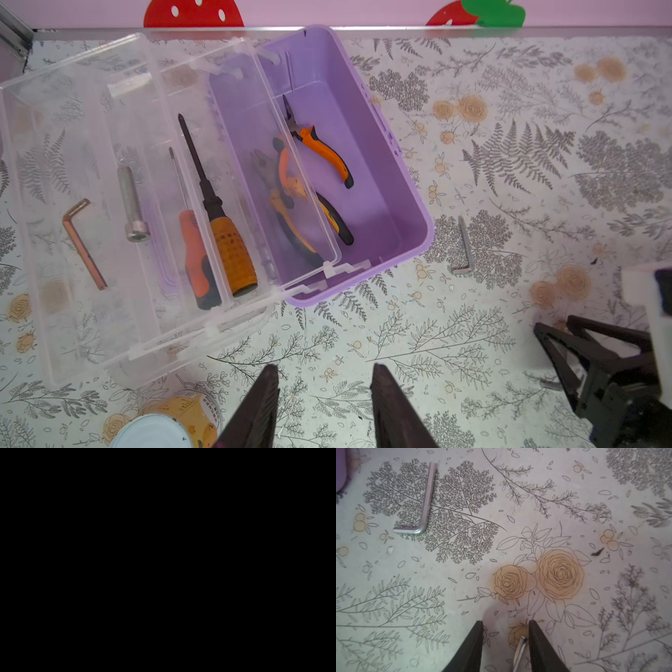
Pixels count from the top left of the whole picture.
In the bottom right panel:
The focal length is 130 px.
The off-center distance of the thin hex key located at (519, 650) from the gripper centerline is 0.012 m right.
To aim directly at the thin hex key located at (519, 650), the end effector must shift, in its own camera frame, down.
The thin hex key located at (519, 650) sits 0.096 m from the camera.
